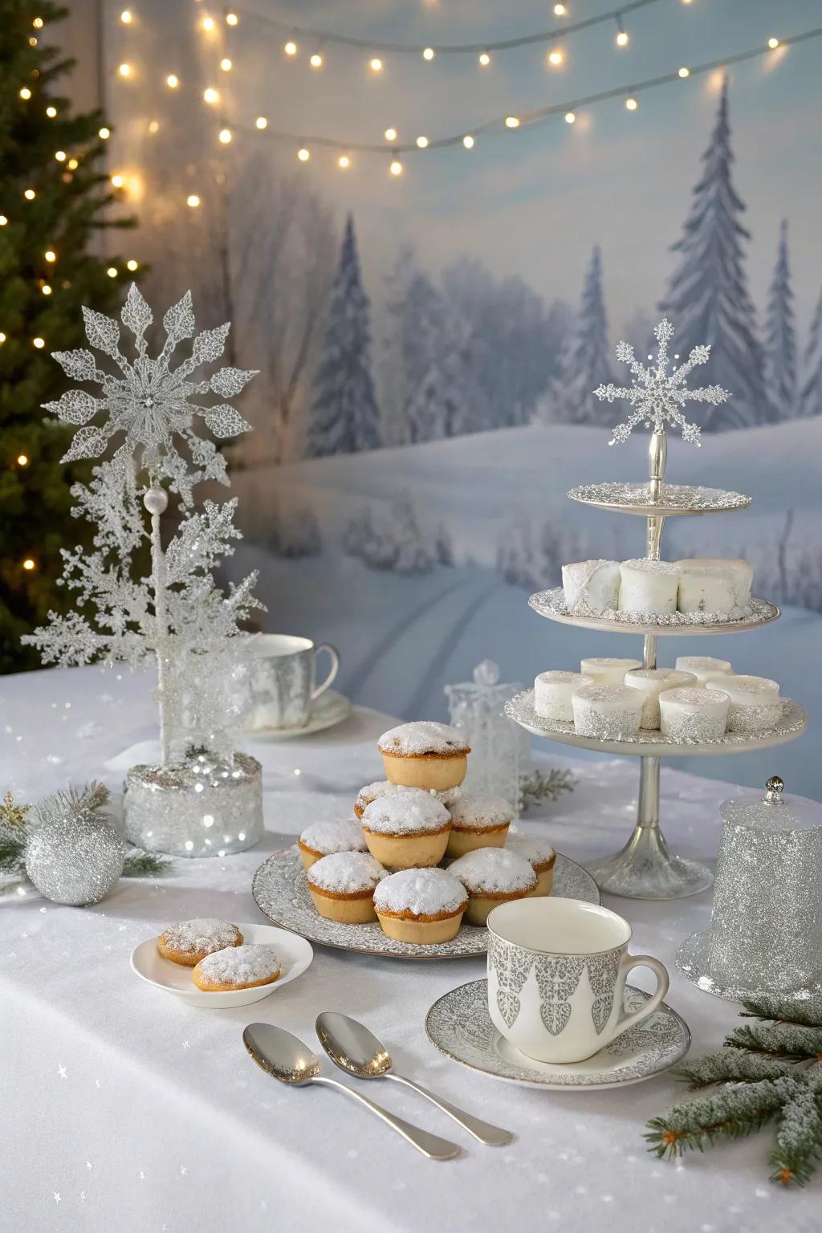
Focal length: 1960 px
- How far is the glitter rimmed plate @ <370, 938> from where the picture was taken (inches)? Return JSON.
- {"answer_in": 48.0}
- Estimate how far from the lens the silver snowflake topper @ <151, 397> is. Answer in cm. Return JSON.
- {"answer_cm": 141.9}
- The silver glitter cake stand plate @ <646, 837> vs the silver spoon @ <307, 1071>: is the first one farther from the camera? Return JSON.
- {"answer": true}
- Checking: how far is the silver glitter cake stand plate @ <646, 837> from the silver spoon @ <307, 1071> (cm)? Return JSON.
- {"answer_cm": 39.0}
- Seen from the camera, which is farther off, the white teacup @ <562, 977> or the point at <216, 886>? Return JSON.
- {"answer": "point at <216, 886>"}
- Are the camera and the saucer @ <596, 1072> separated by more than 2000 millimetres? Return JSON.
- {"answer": false}
